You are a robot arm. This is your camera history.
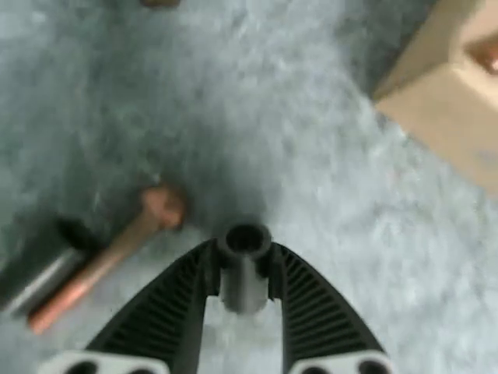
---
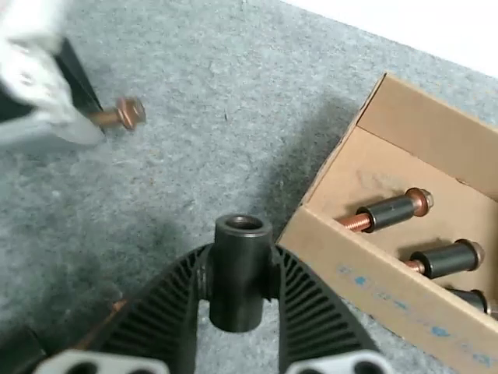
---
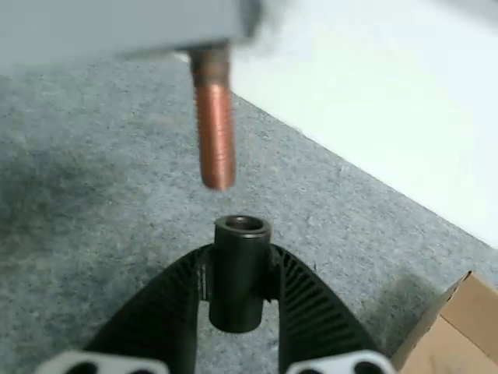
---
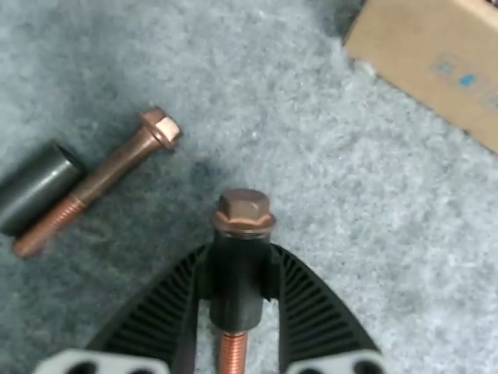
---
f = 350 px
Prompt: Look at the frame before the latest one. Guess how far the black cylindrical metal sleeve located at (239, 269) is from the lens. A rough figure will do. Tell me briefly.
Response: Somewhere near 112 mm.

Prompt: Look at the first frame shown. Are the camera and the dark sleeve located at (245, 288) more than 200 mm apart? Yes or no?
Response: No

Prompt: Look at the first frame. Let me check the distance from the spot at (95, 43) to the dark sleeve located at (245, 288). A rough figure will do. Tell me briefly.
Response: It's about 102 mm.

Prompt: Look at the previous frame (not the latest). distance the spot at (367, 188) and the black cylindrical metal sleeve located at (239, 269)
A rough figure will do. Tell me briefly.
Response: That's roughly 341 mm.

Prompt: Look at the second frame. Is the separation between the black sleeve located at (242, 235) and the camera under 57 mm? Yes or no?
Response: No

